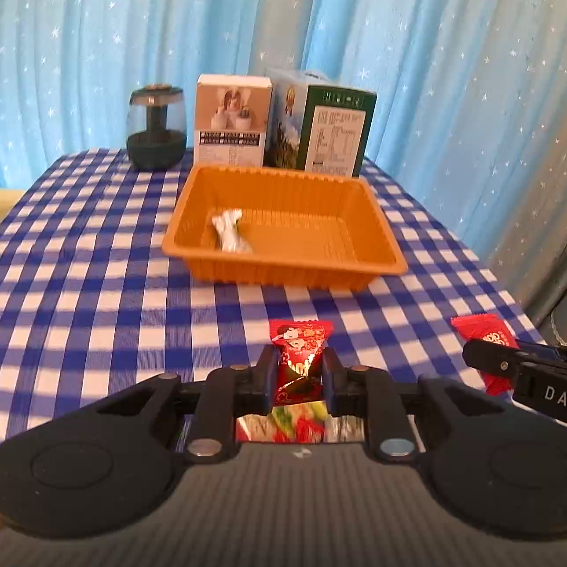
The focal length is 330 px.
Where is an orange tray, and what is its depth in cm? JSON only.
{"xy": [221, 263], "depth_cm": 35.2}
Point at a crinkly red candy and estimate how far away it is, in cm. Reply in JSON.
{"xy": [299, 347], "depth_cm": 14.8}
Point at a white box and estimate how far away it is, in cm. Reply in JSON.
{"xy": [231, 123], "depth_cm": 53.7}
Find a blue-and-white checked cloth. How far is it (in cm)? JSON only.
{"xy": [89, 268], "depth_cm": 36.0}
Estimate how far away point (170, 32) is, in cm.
61.9
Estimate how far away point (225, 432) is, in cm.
6.5
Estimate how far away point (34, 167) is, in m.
0.847
